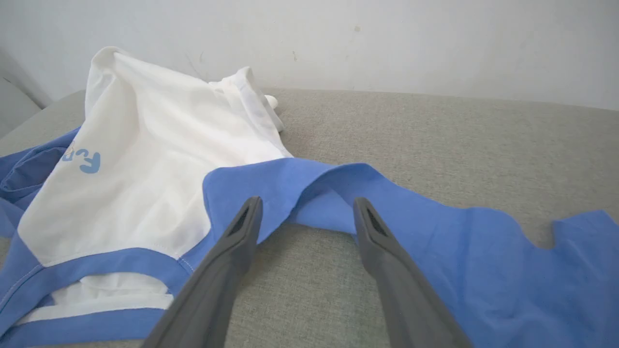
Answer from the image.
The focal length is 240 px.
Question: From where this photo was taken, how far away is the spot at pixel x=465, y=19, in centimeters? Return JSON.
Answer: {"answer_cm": 36.5}

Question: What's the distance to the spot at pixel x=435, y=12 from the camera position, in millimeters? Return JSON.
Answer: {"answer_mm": 370}

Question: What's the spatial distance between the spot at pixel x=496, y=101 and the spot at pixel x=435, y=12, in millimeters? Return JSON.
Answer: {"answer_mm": 173}

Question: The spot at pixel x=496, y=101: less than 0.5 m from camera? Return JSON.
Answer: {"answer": true}

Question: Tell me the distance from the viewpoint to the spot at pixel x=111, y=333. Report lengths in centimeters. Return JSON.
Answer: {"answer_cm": 15.8}

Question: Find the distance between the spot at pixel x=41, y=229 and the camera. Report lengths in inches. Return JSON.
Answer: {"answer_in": 7.6}

